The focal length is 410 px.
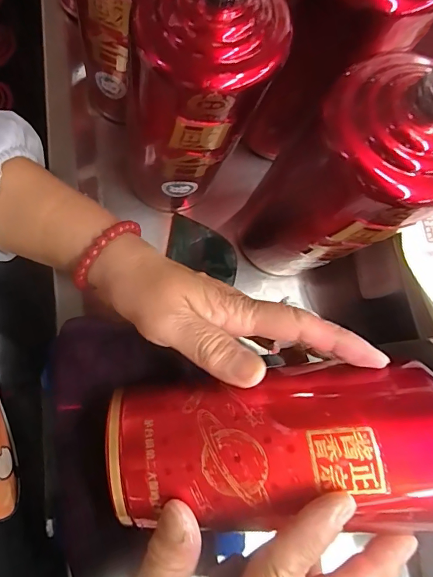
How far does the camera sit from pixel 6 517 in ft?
0.957

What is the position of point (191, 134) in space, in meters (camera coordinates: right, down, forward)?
(-0.019, -0.089, 0.235)

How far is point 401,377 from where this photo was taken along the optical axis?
242 mm

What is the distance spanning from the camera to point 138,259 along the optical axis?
23.8cm

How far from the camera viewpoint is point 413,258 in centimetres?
32.8

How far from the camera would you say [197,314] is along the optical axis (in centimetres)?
22.9

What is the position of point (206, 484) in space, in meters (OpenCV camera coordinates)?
(-0.010, 0.093, 0.209)

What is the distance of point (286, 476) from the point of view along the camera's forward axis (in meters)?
0.209

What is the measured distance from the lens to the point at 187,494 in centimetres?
21.0

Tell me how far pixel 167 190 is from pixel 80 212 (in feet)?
0.273

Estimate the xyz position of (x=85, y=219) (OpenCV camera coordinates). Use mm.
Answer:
(-86, -44, 244)

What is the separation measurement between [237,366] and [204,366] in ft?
0.055

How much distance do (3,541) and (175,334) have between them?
207mm

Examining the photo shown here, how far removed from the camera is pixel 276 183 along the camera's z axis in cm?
28.7

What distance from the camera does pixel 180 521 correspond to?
0.657 ft

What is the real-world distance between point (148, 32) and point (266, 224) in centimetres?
15.9
